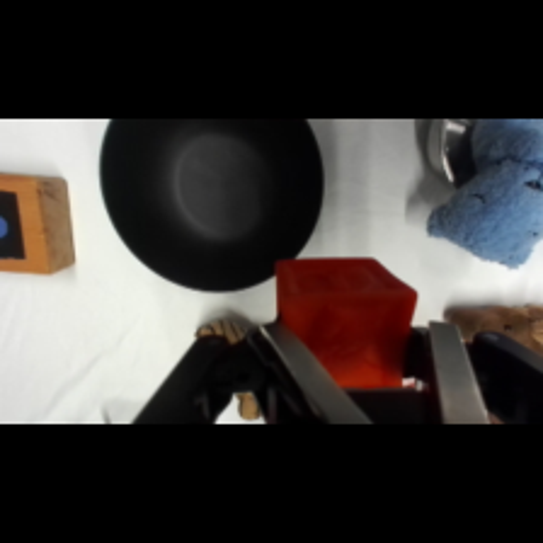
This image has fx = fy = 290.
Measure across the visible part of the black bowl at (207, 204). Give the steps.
Actual size ≈ 17.2 cm
Edge pixels: (107, 204), (321, 204)
Apparent size = 321 − 107 = 214 px
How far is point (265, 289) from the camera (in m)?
0.325
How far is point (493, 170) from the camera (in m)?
0.221
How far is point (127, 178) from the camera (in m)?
0.247
